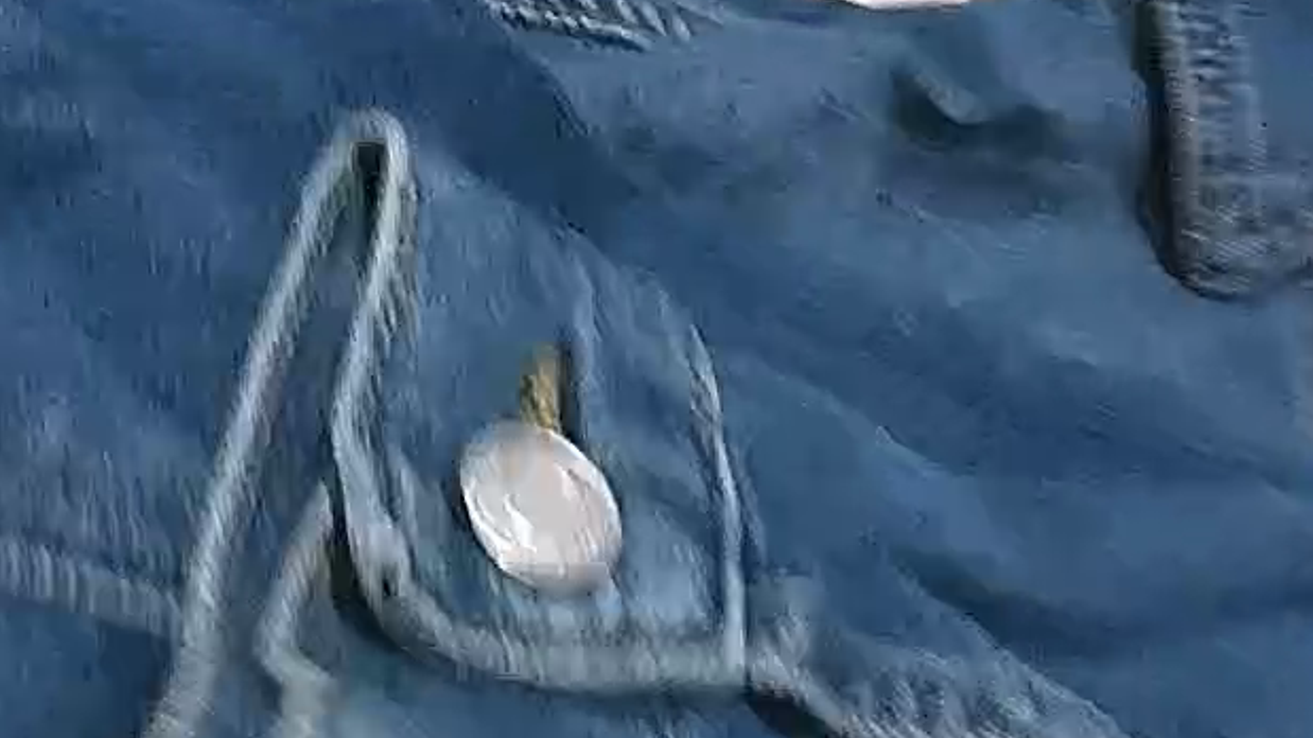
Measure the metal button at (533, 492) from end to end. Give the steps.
Actual size ≈ 1.6 cm
Edge pixels: (499, 424), (582, 591)
Size in the image = sqrt((582 - 499)^2 + (591 - 424)^2) = 186 px
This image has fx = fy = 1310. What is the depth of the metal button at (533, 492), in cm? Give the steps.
Depth = focal length * actual size / size in the image = 1310 * 1.6 / 186 = 11.3 cm
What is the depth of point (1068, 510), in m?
0.156
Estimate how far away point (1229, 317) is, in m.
0.189
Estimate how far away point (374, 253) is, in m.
0.114
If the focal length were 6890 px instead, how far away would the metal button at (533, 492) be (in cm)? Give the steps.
Depth = focal length * actual size / size in the image = 6890 * 1.6 / 186 = 59.3 cm
